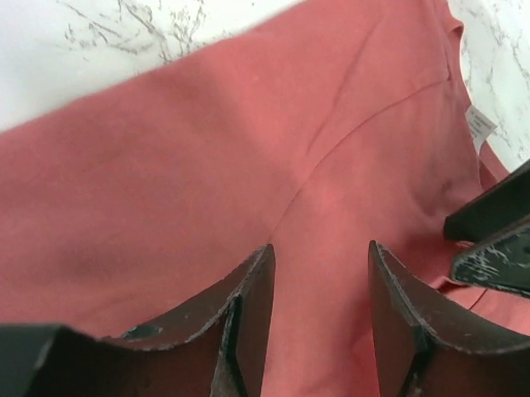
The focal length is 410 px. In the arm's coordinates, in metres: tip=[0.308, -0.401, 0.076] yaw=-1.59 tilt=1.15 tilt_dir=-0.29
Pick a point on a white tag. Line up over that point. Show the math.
White tag: at (481, 126)
Going straight down, the gripper lands at: (260, 261)
Gap right in the picture ≈ 0.173 m
Gap up in the picture ≈ 0.104 m
Picture right, in the arm's axes = (cos(yaw), sin(yaw)) = (cos(-1.59), sin(-1.59)) = (-0.019, -1.000)
Picture up, in the arm's axes = (-sin(yaw), cos(yaw)) = (1.000, -0.019)
Move = gap right × picture right + gap up × picture up = 0.173 × (-0.019, -1.000) + 0.104 × (1.000, -0.019) = (0.101, -0.175) m
New position = tip + move = (0.308, -0.401) + (0.101, -0.175) = (0.409, -0.576) m
Length of the move = √(0.101² + (-0.175)²) = 0.202 m
Lined up before moving (within 0.02 m)? 0.202 ≥ 0.02, so no
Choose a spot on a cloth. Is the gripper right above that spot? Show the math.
Cloth: at (310, 134)
Going straight down, the gripper lands at: (260, 261)
Gap right in the picture ≈ 0.027 m
Gap up in the picture ≈ 0.070 m
Picture right, in the arm's axes = (cos(yaw), sin(yaw)) = (cos(-1.59), sin(-1.59)) = (-0.019, -1.000)
Picture up, in the arm's axes = (-sin(yaw), cos(yaw)) = (1.000, -0.019)
Move = gap right × picture right + gap up × picture up = 0.027 × (-0.019, -1.000) + 0.070 × (1.000, -0.019) = (0.069, -0.028) m
New position = tip + move = (0.308, -0.401) + (0.069, -0.028) = (0.377, -0.429) m
Length of the move = √(0.069² + (-0.028)²) = 0.074 m
Lined up (within 0.02 m)? 0.074 ≥ 0.02, so no
